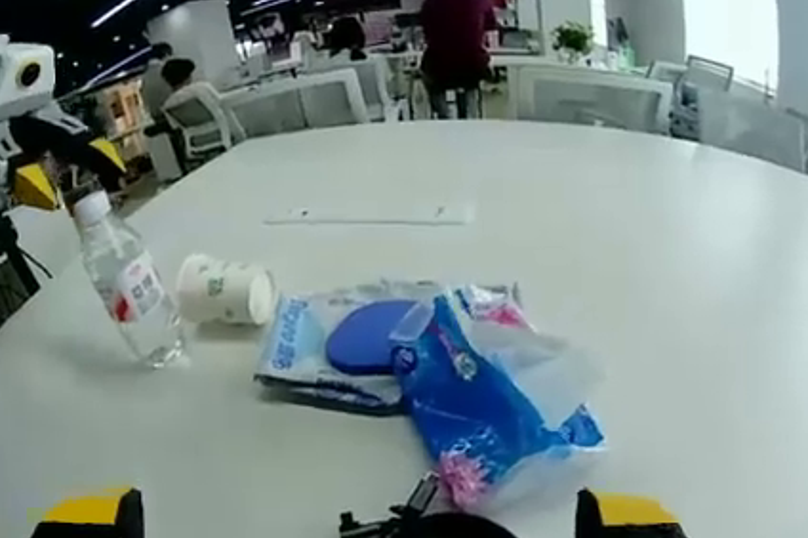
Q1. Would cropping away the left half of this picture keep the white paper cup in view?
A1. no

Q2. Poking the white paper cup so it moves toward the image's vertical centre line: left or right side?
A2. left

